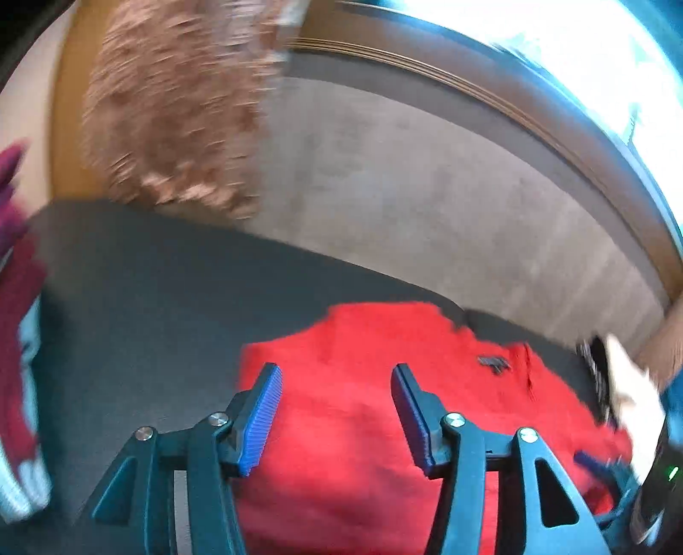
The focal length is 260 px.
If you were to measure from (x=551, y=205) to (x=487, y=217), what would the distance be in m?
0.15

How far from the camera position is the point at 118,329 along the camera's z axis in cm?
16.6

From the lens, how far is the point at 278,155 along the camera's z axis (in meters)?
0.42

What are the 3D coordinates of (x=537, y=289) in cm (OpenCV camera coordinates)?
(43.8, -0.5, 45.7)

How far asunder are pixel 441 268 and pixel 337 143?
0.30 m

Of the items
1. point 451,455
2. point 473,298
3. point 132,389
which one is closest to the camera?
point 451,455

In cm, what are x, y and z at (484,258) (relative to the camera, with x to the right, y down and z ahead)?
(28.7, -6.5, 45.7)

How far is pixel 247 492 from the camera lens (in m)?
0.11

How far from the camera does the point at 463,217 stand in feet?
1.39

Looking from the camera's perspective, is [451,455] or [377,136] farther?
[377,136]

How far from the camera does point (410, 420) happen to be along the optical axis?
86 mm

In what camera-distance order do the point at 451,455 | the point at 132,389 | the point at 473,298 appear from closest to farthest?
the point at 451,455 < the point at 132,389 < the point at 473,298

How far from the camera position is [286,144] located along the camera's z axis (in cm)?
40.2

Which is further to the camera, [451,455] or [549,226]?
[549,226]

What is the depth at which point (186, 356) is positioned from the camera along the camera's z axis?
0.577 feet

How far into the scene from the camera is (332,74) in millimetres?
319

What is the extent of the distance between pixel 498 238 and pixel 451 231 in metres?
0.10

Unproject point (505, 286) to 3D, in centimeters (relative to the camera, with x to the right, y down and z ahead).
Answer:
(35.3, -1.1, 47.5)

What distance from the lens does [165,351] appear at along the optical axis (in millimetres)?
171

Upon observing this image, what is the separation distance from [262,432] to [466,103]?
49.0cm

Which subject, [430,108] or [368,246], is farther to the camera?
[368,246]

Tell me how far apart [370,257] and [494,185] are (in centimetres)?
27.9

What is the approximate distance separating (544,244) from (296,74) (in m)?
0.56
